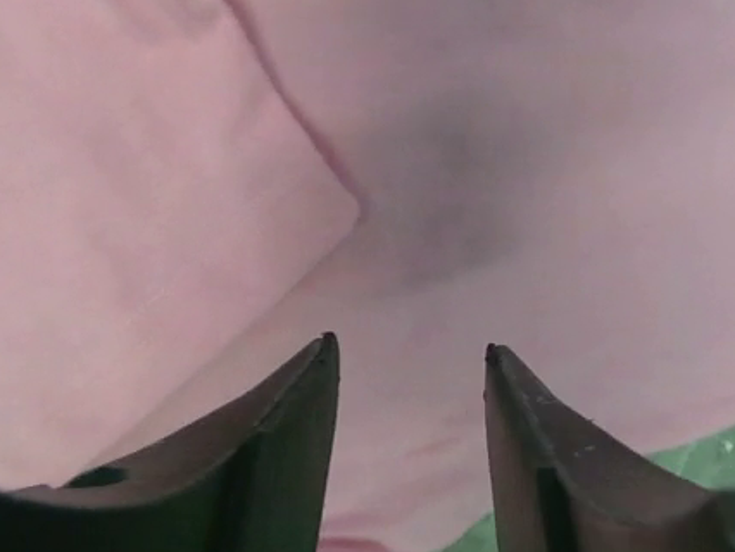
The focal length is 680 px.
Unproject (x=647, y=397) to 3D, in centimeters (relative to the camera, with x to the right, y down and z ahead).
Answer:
(10.5, 4.5, 24.2)

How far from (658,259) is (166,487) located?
19.5 centimetres

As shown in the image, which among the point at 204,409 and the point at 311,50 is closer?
the point at 311,50

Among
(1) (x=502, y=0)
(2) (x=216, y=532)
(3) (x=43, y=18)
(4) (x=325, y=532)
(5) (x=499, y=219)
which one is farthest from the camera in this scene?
(4) (x=325, y=532)

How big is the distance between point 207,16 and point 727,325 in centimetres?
20.4

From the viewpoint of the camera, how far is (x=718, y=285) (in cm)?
23.3

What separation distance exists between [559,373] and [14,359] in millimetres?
166

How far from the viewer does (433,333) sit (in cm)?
21.5

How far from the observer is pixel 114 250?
0.19m

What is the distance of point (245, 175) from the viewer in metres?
0.19

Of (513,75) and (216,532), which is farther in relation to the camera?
(513,75)

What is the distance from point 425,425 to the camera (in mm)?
225

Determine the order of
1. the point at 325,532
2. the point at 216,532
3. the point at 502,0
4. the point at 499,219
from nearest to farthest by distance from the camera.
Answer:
the point at 216,532
the point at 502,0
the point at 499,219
the point at 325,532

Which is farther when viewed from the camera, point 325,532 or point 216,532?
point 325,532

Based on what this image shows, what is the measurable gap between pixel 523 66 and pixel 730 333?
5.22 inches

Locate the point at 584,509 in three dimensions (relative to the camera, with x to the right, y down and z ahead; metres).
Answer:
(0.020, 0.021, 0.059)

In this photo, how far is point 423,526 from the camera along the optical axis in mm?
239

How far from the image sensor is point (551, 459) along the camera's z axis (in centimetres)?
8.1

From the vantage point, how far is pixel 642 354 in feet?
0.77

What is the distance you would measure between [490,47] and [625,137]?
0.05 m

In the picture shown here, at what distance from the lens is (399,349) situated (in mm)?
214

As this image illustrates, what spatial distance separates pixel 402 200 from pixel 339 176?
0.02 meters

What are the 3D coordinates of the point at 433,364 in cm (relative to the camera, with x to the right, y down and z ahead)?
(2.2, 2.9, 21.8)
